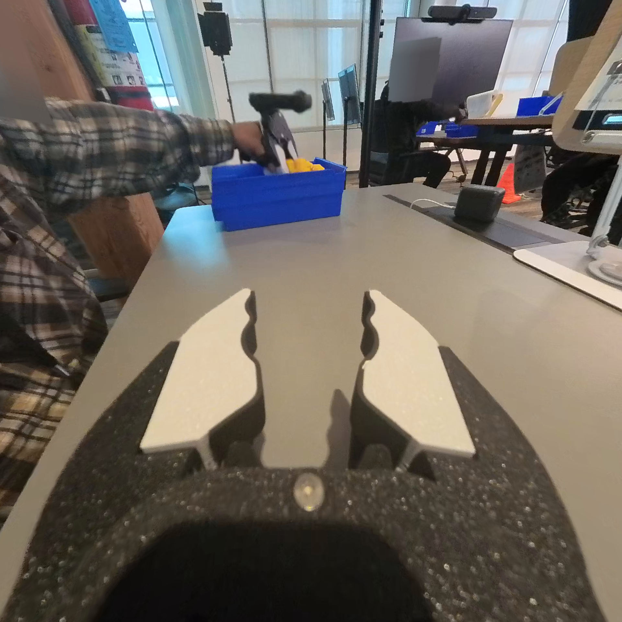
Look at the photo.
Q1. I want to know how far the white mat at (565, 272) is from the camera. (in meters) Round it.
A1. 0.36 meters

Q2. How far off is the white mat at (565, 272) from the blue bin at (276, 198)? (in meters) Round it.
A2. 0.50 meters

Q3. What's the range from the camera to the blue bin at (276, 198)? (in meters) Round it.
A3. 0.55 meters

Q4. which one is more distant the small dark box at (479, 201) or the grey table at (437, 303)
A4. The small dark box

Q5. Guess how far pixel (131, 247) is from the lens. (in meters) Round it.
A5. 0.78 meters

